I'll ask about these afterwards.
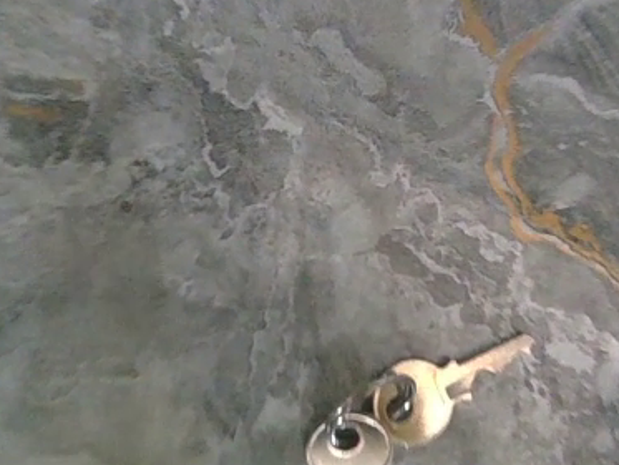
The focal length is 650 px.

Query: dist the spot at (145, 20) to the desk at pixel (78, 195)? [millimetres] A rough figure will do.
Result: 26 millimetres
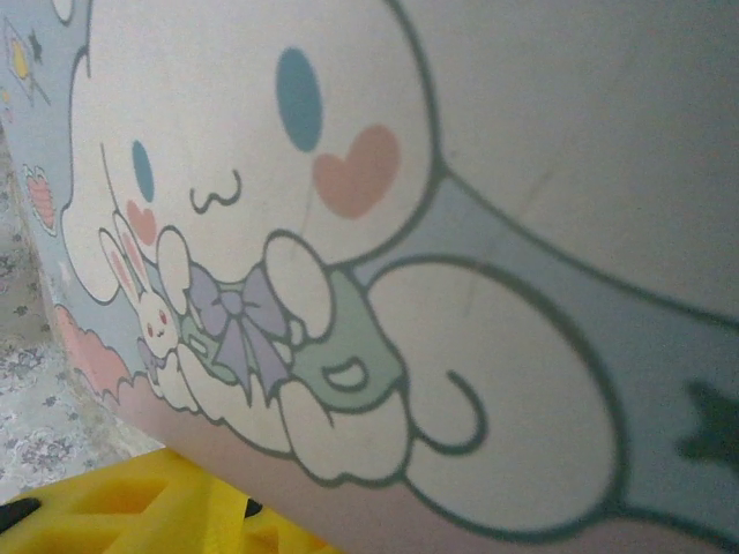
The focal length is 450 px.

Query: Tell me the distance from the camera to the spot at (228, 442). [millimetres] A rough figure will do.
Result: 71 millimetres
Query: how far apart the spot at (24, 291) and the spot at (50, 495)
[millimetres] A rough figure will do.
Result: 609 millimetres
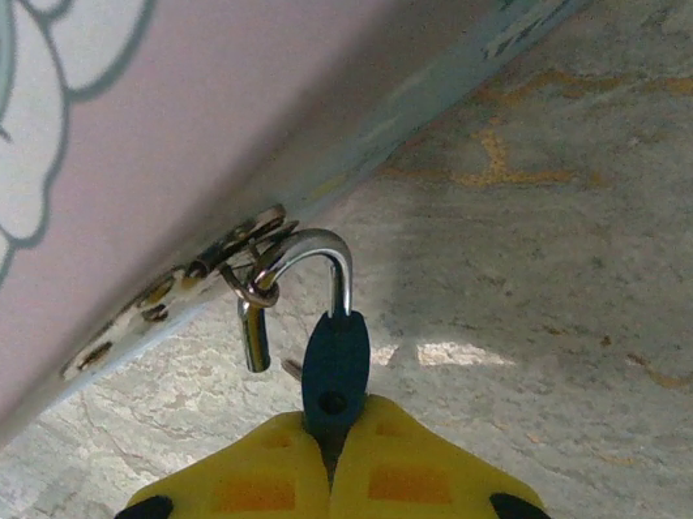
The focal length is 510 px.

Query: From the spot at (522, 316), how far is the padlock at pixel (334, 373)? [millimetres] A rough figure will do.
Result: 41 millimetres
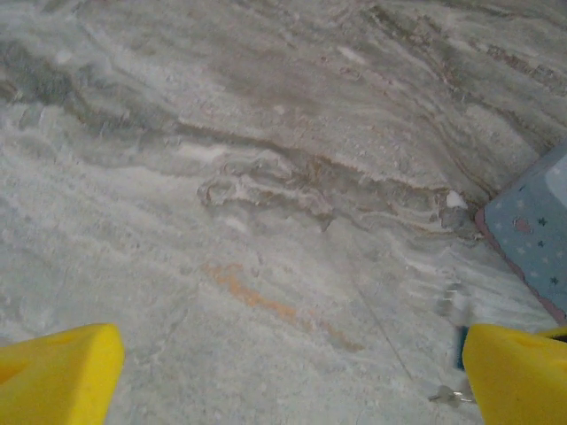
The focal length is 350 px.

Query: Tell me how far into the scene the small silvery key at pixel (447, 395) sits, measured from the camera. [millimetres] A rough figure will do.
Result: 244 millimetres
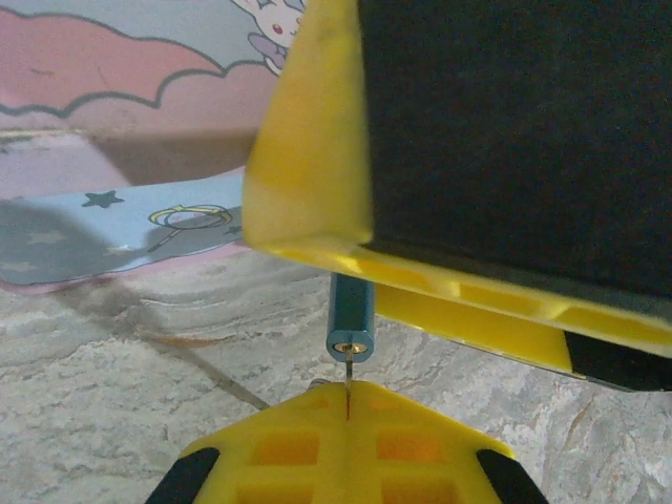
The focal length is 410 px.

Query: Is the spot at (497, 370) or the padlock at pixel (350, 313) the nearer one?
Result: the padlock at pixel (350, 313)
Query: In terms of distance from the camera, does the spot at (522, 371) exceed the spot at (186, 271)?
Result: yes
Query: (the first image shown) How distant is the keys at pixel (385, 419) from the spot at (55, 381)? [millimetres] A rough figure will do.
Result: 52 millimetres
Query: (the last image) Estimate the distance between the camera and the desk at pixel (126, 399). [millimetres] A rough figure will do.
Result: 108 millimetres
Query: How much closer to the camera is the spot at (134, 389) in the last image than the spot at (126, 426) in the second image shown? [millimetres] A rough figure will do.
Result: 266 millimetres
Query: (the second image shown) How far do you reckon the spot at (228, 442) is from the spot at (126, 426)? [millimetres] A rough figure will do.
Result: 369 millimetres
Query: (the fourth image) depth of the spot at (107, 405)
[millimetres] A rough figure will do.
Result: 89 millimetres
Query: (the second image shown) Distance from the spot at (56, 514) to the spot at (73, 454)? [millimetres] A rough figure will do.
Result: 617 millimetres
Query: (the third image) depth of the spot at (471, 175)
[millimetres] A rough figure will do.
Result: 98 millimetres
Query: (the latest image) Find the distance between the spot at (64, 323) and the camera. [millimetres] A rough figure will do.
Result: 107 millimetres
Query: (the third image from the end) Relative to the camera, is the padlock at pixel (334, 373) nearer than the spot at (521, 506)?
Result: no
